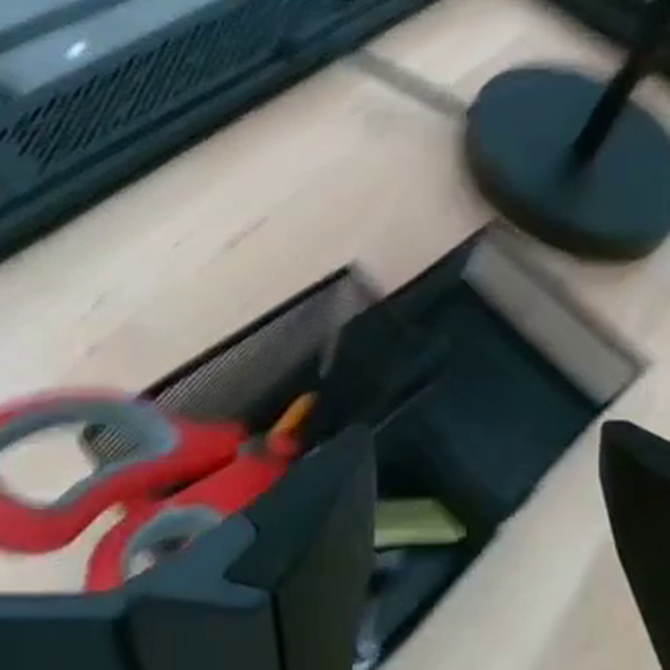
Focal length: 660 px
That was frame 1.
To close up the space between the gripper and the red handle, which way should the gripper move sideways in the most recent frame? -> Left
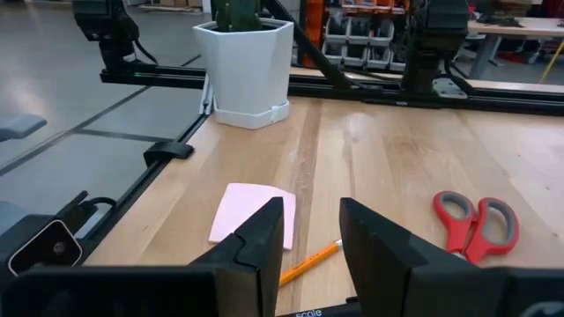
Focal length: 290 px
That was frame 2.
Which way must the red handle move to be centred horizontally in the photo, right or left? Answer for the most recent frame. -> Left
